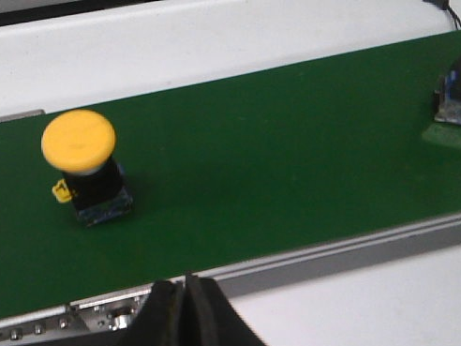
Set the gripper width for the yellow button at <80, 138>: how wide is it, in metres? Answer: The yellow button at <80, 138>: about 0.038 m.
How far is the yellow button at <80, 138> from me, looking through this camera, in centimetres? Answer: I'd say 24.2 cm.
